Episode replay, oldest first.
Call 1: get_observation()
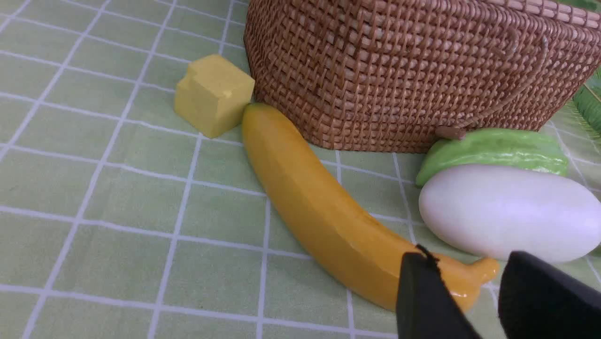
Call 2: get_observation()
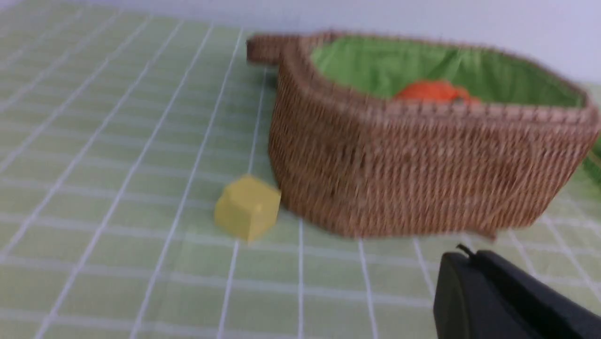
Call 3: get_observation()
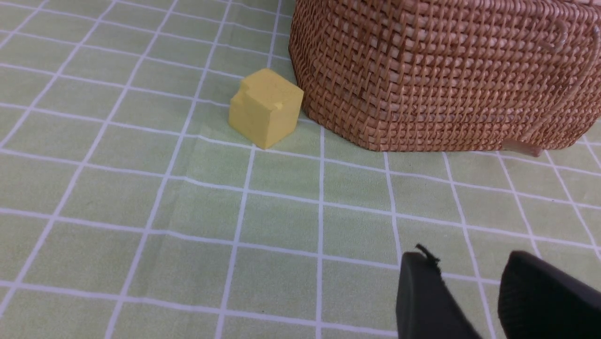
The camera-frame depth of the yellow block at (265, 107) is 26.9 cm.
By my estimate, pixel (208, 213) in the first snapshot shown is 24.2 cm from the camera.
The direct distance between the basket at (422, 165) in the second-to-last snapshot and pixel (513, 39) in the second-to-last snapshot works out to 56.4 cm.
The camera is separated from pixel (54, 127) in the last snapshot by 26.8 cm.
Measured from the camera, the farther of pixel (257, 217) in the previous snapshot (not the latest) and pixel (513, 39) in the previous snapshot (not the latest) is pixel (513, 39) in the previous snapshot (not the latest).
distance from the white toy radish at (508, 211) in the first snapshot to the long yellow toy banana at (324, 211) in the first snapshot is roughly 11.2 cm
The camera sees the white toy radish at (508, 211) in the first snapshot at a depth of 25.3 cm.
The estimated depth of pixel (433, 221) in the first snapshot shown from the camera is 27.1 cm.
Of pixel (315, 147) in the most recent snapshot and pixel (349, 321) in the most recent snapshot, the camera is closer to pixel (349, 321) in the most recent snapshot.
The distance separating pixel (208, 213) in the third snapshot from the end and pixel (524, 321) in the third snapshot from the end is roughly 17.4 cm.
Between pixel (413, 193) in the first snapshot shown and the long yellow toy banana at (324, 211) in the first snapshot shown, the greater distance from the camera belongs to pixel (413, 193) in the first snapshot shown.
